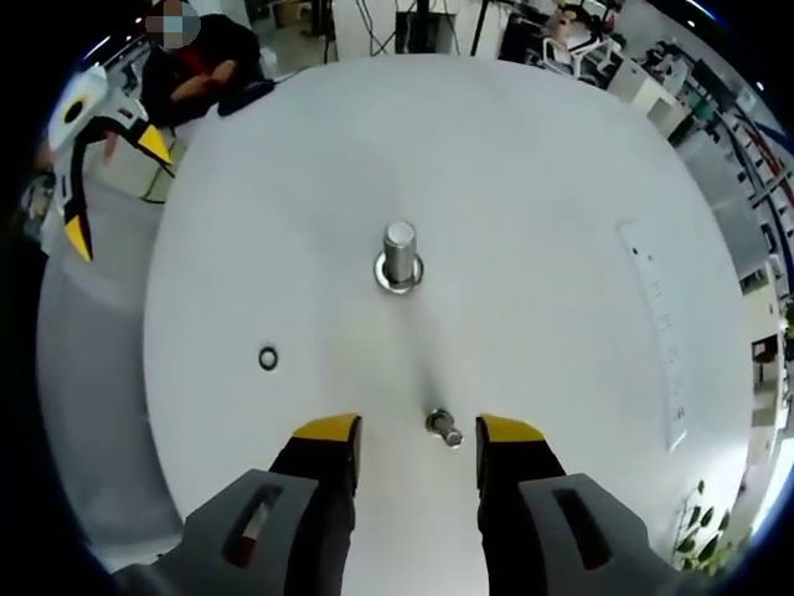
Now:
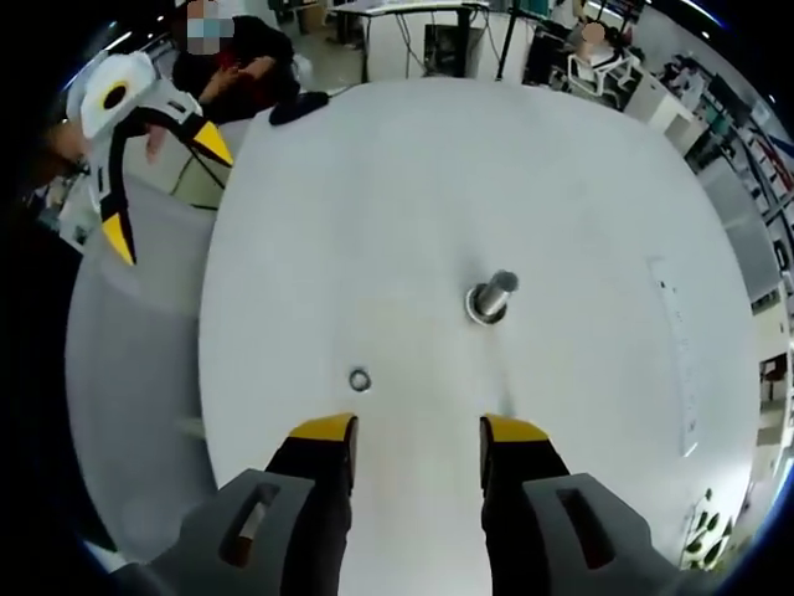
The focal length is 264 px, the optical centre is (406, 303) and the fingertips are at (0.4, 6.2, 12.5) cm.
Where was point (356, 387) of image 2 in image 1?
[265, 366]
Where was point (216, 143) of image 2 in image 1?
[156, 143]
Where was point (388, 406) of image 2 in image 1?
[311, 387]
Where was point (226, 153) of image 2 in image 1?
[164, 151]
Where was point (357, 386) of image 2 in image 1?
[267, 365]
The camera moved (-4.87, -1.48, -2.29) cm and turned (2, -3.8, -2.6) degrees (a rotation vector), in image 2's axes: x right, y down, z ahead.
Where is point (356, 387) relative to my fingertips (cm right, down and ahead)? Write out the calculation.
In image 1: (265, 366)
Lens distortion: too large to triangulate
Depth by eye: about 20.9 cm
Right of the camera: about -4.2 cm
Down from the camera: about 7.0 cm
From the fingertips = (right, down, depth) - fingertips = (-4.2, 7.0, 20.9) - (0.4, 6.2, 12.5) = (-4.6, 0.8, 8.4) cm
Between the fingers? no
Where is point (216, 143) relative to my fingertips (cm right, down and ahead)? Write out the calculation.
In image 1: (156, 143)
Lens distortion: too large to triangulate
Depth by eye: about 14.6 cm
Right of the camera: about -15.9 cm
Down from the camera: about -13.4 cm
From the fingertips = (right, down, depth) - fingertips = (-15.9, -13.4, 14.6) - (0.4, 6.2, 12.5) = (-16.3, -19.6, 2.1) cm
Between the fingers? no
